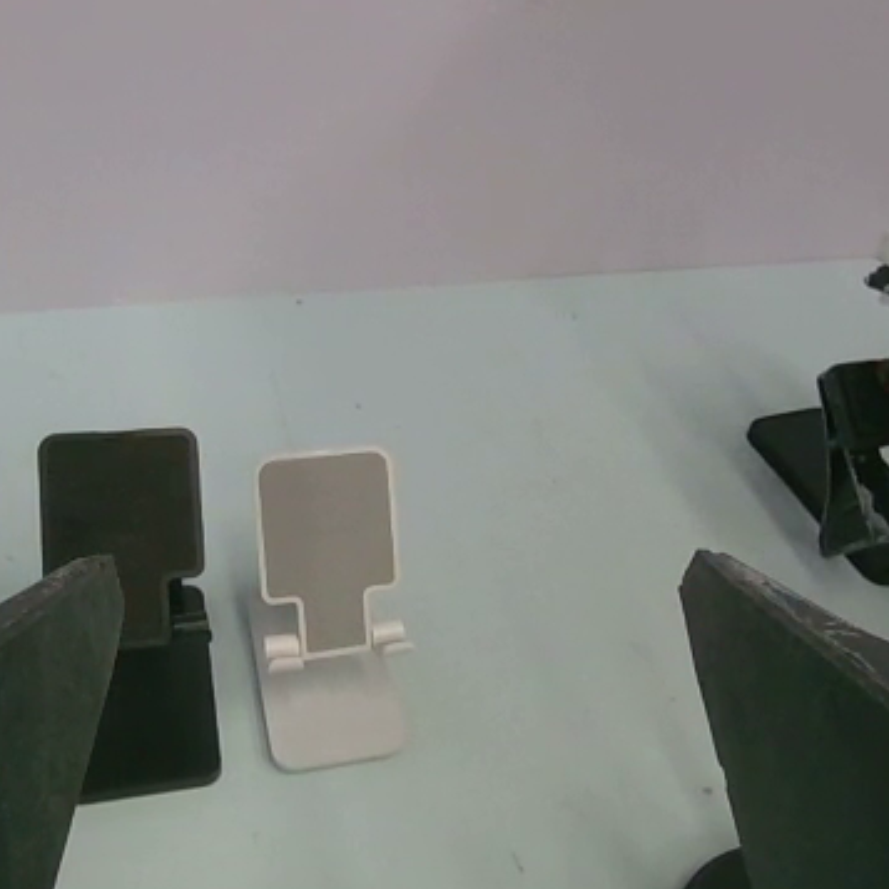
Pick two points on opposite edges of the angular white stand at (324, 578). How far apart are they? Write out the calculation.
Real size ≈ 14.9 cm
Edges: (312, 453), (343, 763)
Size in pixels = sqrt((343 - 312)^2 + (763 - 453)^2) = 312 px
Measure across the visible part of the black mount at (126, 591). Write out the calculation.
Real size ≈ 16.1 cm
Edges: (115, 435), (141, 793)
Size in pixels = sqrt((141 - 115)^2 + (793 - 435)^2) = 359 px
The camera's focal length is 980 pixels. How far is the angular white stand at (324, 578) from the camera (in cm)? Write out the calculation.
Depth = focal length * real size / size in pixels = 980 * 14.9 / 312 = 46.8 cm
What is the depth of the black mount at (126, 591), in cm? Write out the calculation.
Depth = focal length * real size / size in pixels = 980 * 16.1 / 359 = 43.9 cm
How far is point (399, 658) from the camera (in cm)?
50.9
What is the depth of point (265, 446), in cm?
62.0
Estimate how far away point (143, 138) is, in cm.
63.9
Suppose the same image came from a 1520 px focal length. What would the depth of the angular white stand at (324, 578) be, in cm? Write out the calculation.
Depth = focal length * real size / size in pixels = 1520 * 14.9 / 312 = 72.6 cm
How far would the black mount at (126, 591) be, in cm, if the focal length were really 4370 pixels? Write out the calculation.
Depth = focal length * real size / size in pixels = 4370 * 16.1 / 359 = 196.0 cm
